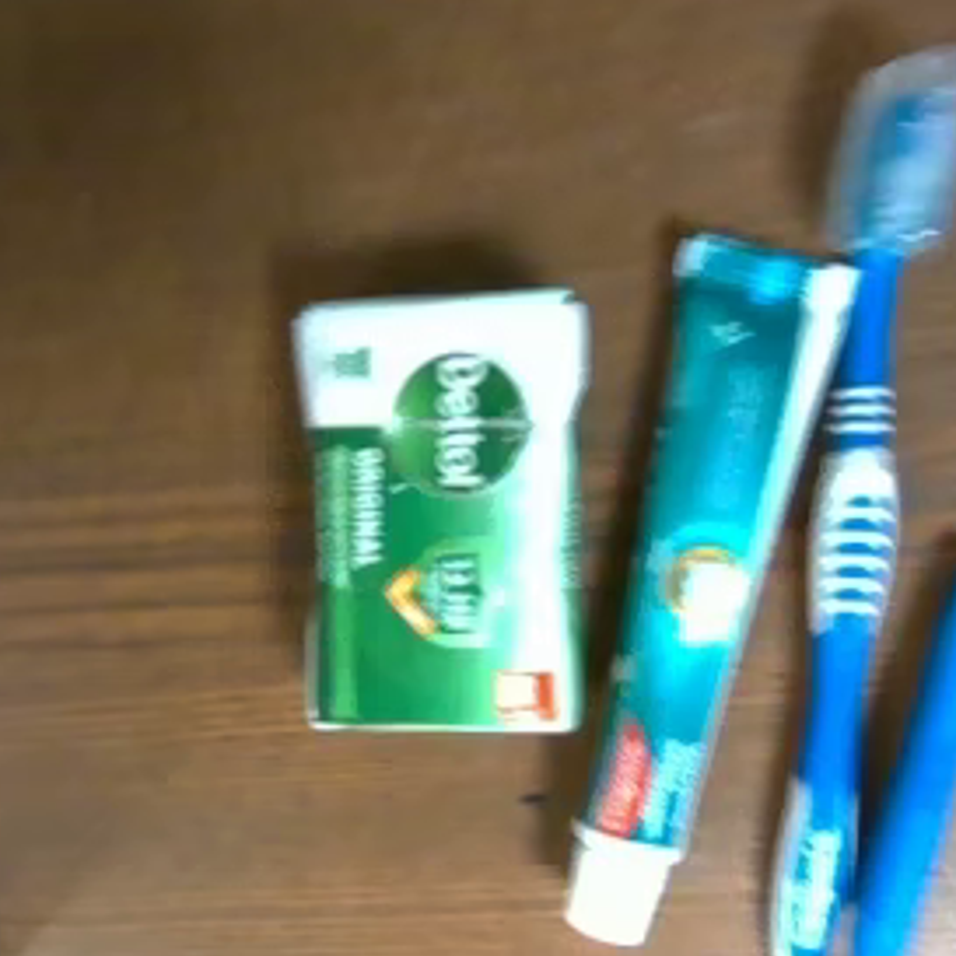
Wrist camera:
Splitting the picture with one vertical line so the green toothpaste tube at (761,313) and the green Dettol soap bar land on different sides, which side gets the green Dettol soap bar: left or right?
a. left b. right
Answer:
a
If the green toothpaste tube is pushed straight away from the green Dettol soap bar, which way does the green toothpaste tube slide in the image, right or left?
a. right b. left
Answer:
a
